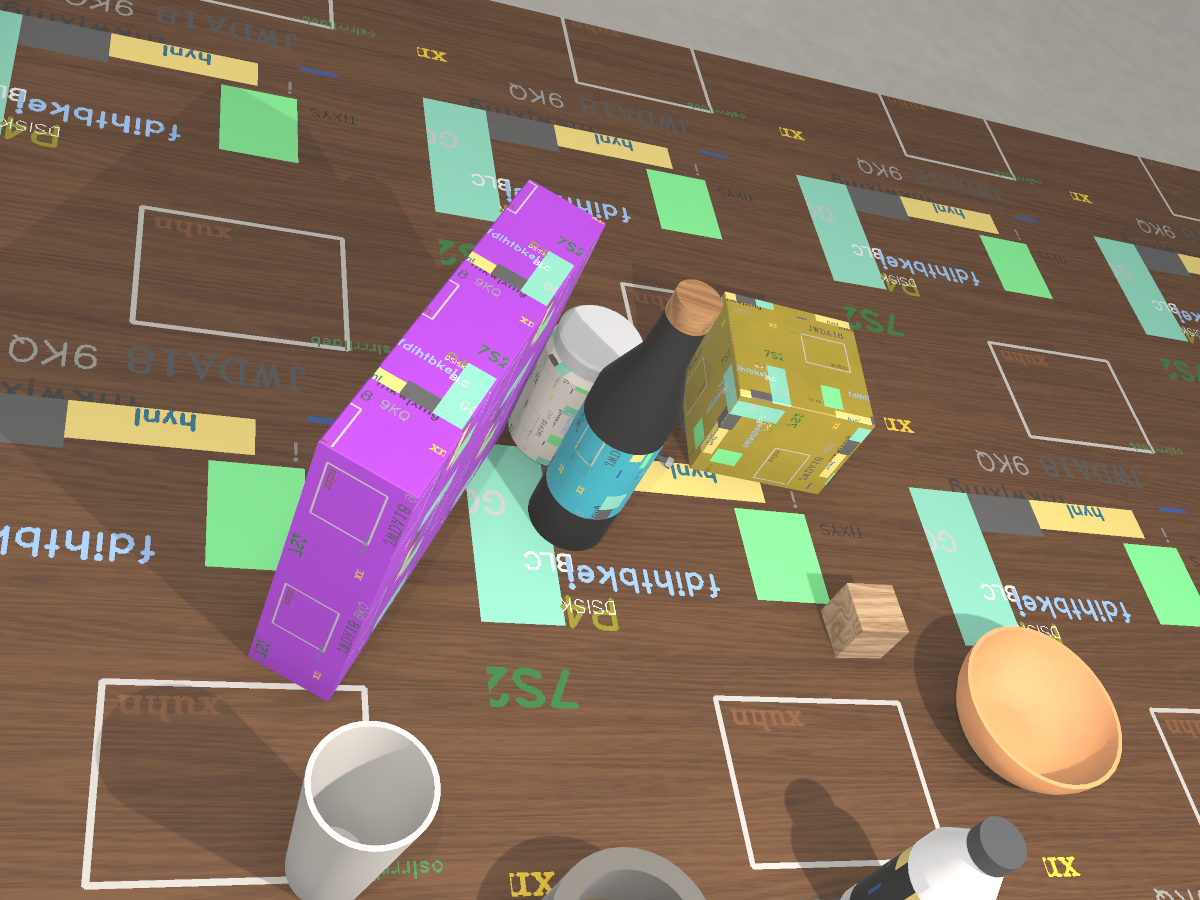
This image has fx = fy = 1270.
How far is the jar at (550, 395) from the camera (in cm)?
93.7
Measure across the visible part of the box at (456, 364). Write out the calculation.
Physical span: about 33.3 cm
Edge pixels: (262, 664), (564, 199)
Span in the image = sqrt((564 - 262)^2 + (664 - 199)^2) = 554 px
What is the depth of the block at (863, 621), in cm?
96.1
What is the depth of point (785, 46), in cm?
335.0
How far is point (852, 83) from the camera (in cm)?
336.1
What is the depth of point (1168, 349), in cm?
135.4
